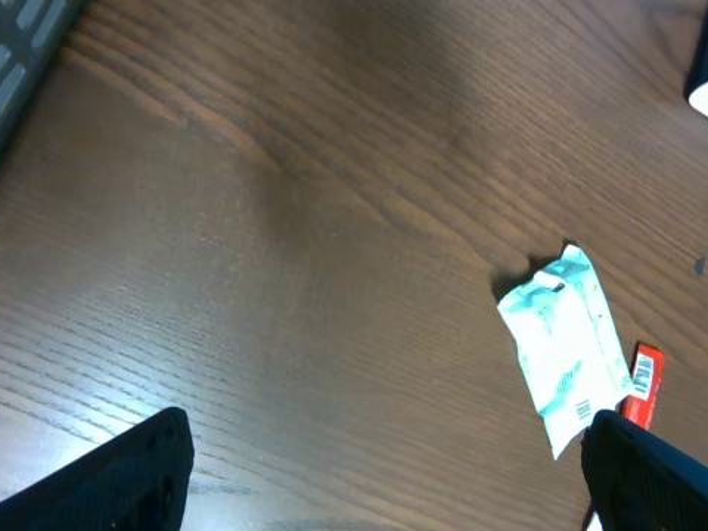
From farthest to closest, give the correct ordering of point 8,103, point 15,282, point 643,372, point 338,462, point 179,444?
point 643,372, point 338,462, point 15,282, point 8,103, point 179,444

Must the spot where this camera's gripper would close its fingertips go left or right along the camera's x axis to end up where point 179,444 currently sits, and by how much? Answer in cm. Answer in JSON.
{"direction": "left", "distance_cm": 4.0}

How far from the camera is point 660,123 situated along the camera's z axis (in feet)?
1.202

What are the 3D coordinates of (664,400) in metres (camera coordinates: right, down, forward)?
(0.251, 0.109, 0.369)

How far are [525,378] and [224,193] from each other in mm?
239

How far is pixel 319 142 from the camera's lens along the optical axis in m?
0.300

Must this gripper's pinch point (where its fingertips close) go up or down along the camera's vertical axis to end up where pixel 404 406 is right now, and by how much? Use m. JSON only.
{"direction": "down", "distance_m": 0.059}

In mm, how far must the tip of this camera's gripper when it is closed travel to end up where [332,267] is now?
211

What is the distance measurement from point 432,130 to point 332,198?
8.3 cm

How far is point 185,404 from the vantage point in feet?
0.927

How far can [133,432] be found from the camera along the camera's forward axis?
0.273 ft

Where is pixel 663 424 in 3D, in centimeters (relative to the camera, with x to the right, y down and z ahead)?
(25.0, 12.8, 36.9)

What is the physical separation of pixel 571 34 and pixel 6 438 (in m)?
0.442

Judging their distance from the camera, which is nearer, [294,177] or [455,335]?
[294,177]

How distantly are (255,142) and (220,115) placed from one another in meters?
0.025

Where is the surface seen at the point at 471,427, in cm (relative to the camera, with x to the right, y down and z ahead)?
(8.2, 11.2, 32.7)

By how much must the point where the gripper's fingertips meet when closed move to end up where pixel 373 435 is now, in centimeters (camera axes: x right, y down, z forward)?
(0.8, 7.7, 21.5)

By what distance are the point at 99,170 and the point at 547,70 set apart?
0.995ft

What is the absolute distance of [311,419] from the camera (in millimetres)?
300

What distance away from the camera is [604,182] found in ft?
1.159

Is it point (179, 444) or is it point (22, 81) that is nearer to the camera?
point (179, 444)

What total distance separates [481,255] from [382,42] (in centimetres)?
15.6

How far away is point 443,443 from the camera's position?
32.2 centimetres

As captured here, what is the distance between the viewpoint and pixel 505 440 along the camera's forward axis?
0.334 metres

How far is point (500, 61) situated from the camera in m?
0.331

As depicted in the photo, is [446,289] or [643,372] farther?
[643,372]

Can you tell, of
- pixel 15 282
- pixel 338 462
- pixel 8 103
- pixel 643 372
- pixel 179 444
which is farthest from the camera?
pixel 643 372
